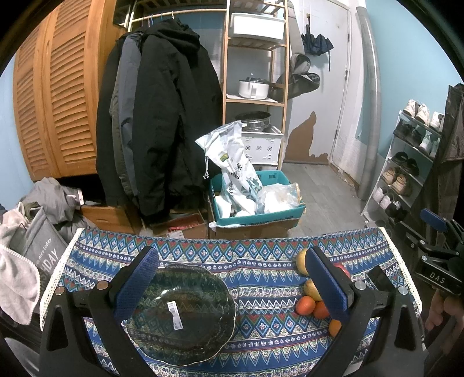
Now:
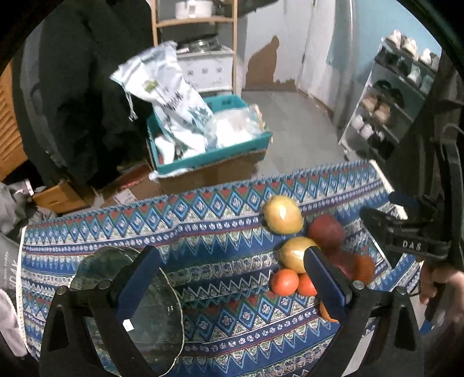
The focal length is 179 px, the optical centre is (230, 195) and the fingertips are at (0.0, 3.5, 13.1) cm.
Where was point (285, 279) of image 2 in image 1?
[305, 302]
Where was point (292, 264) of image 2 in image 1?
[311, 292]
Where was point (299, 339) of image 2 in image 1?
[311, 350]
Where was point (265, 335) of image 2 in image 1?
[287, 342]
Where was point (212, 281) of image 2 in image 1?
[256, 298]
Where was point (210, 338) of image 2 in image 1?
[248, 336]
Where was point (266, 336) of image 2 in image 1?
[287, 343]
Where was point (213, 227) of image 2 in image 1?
[260, 265]
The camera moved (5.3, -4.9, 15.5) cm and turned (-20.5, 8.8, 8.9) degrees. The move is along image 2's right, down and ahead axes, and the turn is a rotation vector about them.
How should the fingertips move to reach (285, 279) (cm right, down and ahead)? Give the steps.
In image 1: (305, 302)
Lens distortion: too large to triangulate
Estimated depth ≈ 24.8 cm
Right of the camera ≈ 8.5 cm
Down from the camera ≈ 13.1 cm
From the fingertips = (right, down, depth) − fingertips = (8.5, 13.1, 24.8) − (0.0, 3.5, 13.1) = (8.5, 9.6, 11.7) cm
Would the fingertips close on that exact spot? no
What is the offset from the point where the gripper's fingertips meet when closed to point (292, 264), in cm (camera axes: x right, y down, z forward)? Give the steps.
In image 1: (311, 292)
Lens distortion: too large to triangulate
Estimated depth ≈ 25.6 cm
Right of the camera ≈ 9.8 cm
Down from the camera ≈ 10.8 cm
From the fingertips = (right, down, depth) − fingertips = (9.8, 10.8, 25.6) − (0.0, 3.5, 13.1) = (9.8, 7.3, 12.5) cm
Would the fingertips close on that exact spot? no
